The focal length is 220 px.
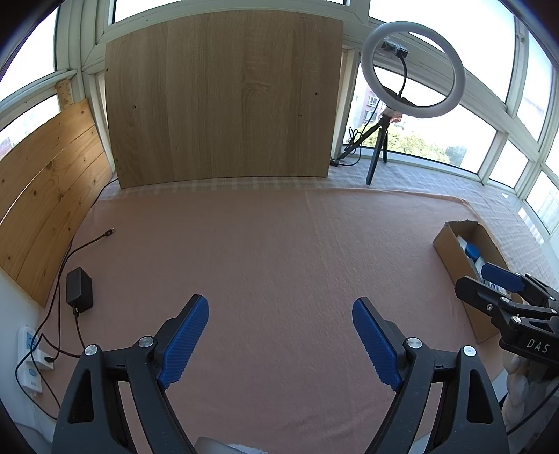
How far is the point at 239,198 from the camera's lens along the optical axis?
0.442 m

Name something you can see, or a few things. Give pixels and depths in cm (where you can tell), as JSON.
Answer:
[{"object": "white power strip", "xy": [30, 360]}, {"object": "black adapter", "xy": [79, 290]}, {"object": "tripod", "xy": [412, 70]}, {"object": "wooden board", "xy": [224, 98], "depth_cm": 37.3}, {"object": "plank panel", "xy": [45, 196]}]

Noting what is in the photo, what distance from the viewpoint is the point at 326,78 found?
0.368 metres

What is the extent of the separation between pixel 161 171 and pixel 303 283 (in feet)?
1.381

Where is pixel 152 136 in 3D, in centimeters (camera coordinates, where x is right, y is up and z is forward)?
(-29.6, 23.7, 39.2)

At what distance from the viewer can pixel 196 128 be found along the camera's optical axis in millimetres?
405

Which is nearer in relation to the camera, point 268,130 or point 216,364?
point 216,364

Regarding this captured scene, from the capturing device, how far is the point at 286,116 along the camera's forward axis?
417 mm

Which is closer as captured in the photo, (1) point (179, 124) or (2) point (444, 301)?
(2) point (444, 301)

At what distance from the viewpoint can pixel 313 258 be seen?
0.352 m

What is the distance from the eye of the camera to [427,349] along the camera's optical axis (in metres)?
0.063

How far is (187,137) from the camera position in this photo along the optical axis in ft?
1.354

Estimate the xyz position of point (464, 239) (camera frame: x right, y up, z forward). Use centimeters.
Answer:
(47.0, -0.2, 40.3)

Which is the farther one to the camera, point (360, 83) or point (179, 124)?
point (360, 83)

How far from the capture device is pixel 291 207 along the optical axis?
1.422 feet

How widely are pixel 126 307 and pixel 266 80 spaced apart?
496mm

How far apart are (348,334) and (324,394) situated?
91mm

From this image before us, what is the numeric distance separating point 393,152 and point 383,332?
776mm
